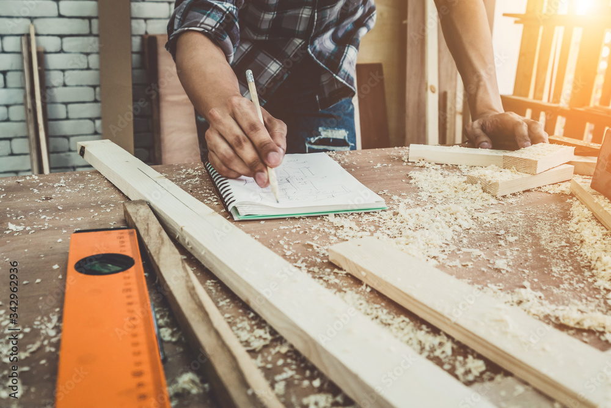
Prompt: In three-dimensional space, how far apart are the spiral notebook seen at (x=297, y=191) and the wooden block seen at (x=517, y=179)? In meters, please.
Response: About 0.292 meters apart.

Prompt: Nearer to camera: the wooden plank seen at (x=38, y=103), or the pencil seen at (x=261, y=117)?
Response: The pencil sits closer.

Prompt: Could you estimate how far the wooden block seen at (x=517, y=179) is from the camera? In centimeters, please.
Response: It's 77.2 centimeters away.

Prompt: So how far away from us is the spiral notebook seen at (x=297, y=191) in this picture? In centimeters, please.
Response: Maybe 73.8 centimeters.

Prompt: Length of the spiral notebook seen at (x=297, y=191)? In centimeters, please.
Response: Estimated 20.3 centimeters.

